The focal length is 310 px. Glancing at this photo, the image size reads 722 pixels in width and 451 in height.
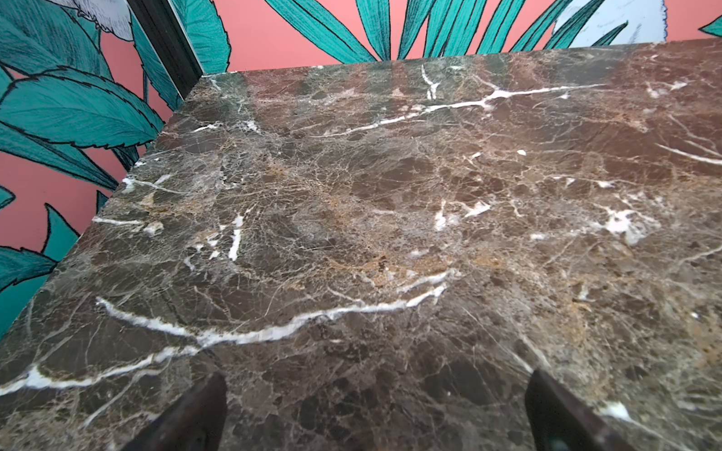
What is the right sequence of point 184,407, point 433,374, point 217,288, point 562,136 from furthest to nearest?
point 562,136
point 217,288
point 433,374
point 184,407

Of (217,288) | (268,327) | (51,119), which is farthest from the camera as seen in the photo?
(51,119)

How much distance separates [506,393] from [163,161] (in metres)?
0.325

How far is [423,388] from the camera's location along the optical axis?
156mm

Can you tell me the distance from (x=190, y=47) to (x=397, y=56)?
0.891 ft

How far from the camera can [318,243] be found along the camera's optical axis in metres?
0.218

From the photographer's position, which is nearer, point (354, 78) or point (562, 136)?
point (562, 136)

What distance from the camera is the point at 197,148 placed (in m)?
0.302

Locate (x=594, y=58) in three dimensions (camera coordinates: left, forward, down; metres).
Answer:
(-0.255, 0.316, -0.170)

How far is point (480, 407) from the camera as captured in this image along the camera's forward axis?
14.8 centimetres

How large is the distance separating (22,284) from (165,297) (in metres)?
0.151

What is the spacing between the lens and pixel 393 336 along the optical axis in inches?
6.79

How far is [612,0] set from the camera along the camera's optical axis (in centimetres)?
33.3

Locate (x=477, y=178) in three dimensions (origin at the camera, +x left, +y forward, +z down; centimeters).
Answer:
(-9.1, 23.5, -3.5)

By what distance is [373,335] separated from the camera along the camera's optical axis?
174 mm

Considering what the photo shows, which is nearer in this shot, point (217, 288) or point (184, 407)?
point (184, 407)

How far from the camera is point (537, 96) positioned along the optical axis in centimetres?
29.0

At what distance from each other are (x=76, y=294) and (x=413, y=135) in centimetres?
27.6

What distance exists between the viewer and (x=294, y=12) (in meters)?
0.365

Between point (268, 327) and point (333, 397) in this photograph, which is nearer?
point (333, 397)

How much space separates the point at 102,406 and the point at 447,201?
23.5 centimetres

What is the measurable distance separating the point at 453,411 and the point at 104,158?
384 millimetres

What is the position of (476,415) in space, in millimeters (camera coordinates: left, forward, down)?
(-55, 146, 84)
